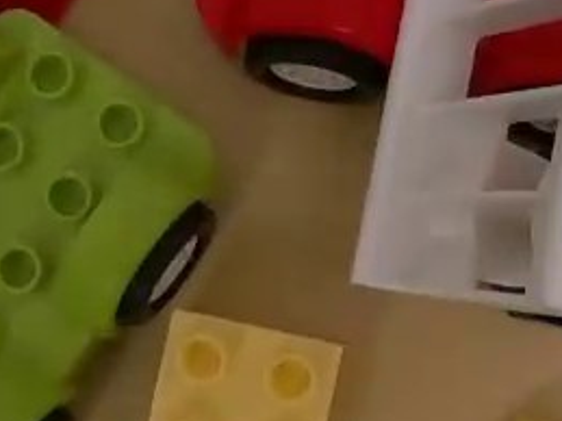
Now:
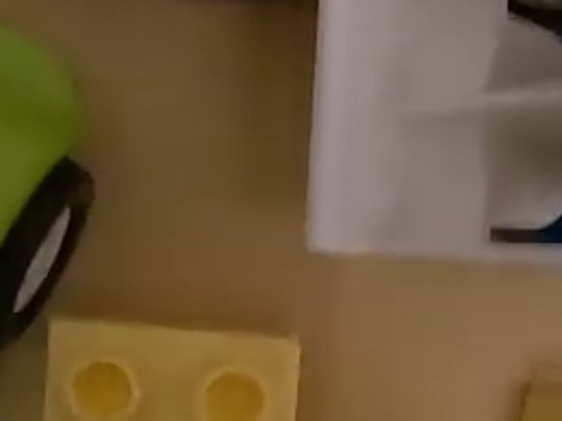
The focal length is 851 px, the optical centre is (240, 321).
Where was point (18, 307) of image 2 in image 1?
[153, 298]
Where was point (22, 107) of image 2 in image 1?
[177, 164]
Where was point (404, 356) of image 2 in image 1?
[425, 378]
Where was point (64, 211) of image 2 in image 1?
[193, 237]
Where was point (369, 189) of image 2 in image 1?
[399, 245]
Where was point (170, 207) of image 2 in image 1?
[268, 246]
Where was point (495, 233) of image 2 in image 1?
[481, 285]
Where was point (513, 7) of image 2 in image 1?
[515, 135]
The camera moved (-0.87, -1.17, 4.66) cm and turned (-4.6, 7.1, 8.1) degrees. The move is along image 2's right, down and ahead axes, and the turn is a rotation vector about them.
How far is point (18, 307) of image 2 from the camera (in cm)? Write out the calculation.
Same point in image 1: (153, 298)
Lens distortion: small
Corrected for the turn = (153, 298) rotated by (4.6, -7.1, -8.1) degrees = (37, 249)
Parallax in y = 249 − 307 = -58 px
Pixels from centre = 249 − 321 = -72 px
Depth = (focal length × move down − pixels from centre × move ahead) / parallax = (851 × (-1.17) − (-72) × 4.66) / (-58) = (-995.67 − (-335.52)) / (-58) = -660.15 / (-58) = 11.4 cm
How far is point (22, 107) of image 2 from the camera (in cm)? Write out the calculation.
Same point in image 1: (177, 164)
Lens distortion: small
Corrected for the turn = (177, 164) rotated by (4.6, -7.1, -8.1) degrees = (40, 107)
Parallax in x = 40 − 22 = 18 px
Pixels from centre = 40 − 240 = -200 px
Depth = (focal length × move right − pixels from centre × move ahead) / parallax = (851 × (-0.87) − (-200) × 4.66) / 18 = (-740.37 − (-932)) / 18 = 191.63 / 18 = 10.6 cm
